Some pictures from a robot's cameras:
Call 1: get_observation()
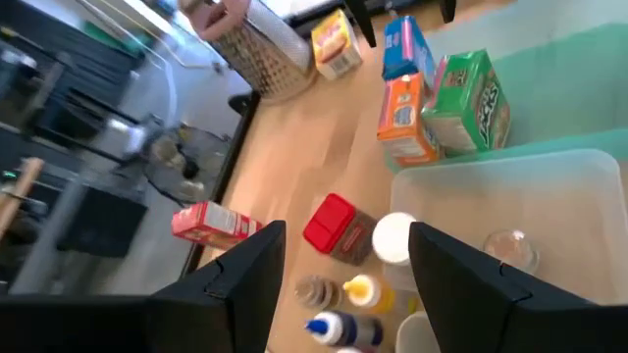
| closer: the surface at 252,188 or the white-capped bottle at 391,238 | The white-capped bottle at 391,238 |
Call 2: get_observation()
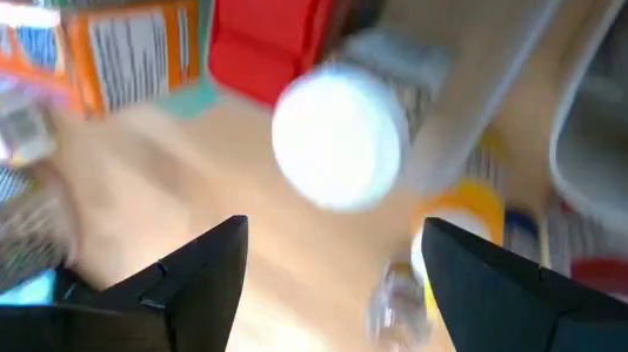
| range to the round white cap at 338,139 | 12.1 cm |
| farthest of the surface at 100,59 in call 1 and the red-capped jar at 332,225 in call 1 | The surface at 100,59 in call 1 |
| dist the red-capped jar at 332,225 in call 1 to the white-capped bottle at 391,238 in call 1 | 9.2 cm |
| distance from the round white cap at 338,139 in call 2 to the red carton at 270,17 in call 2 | 5.6 cm |
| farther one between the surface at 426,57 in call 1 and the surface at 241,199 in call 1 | The surface at 241,199 in call 1 |
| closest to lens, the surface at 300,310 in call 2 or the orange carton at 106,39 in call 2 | The orange carton at 106,39 in call 2 |
